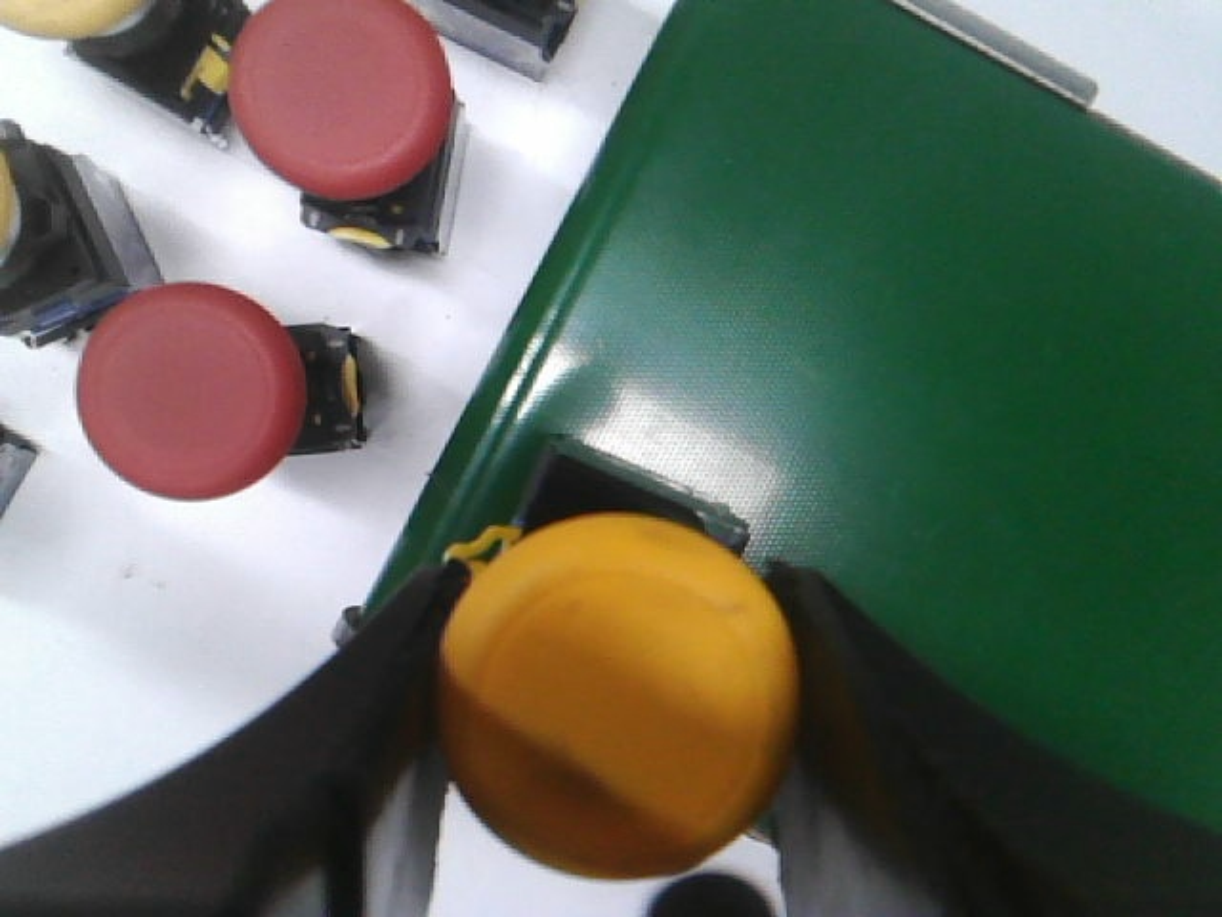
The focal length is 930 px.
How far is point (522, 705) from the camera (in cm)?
9.9
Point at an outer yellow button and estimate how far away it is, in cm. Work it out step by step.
Position in the image: (621, 667)
Edge pixels: (618, 514), (618, 875)
Size in pixels = 875 − 514 = 361 px
Actual size ≈ 3.8 cm
Distance from the camera = focal length × actual size ÷ size in pixels = 930 × 3.8 ÷ 361 = 9.8 cm
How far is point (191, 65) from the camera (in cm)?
19.9
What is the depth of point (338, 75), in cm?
16.4
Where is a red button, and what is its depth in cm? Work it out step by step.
Position in the image: (193, 377)
Edge pixels: (191, 283), (191, 497)
Size in pixels = 497 − 283 = 214 px
Actual size ≈ 3.7 cm
Distance from the camera = focal length × actual size ÷ size in pixels = 930 × 3.7 ÷ 214 = 16.1 cm
